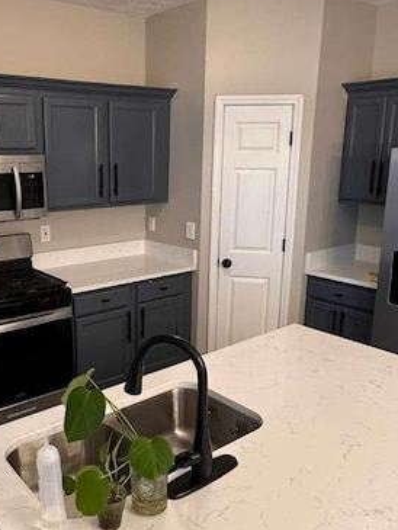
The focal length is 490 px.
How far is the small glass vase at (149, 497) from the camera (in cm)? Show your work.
Edge pixels: (149, 478), (149, 516)
Physical size ≈ 8.9 cm
Size in the image = 516 - 478 = 38 px
Depth = focal length · physical size / size in the image = 490 · 8.9 / 38 = 114.8 cm
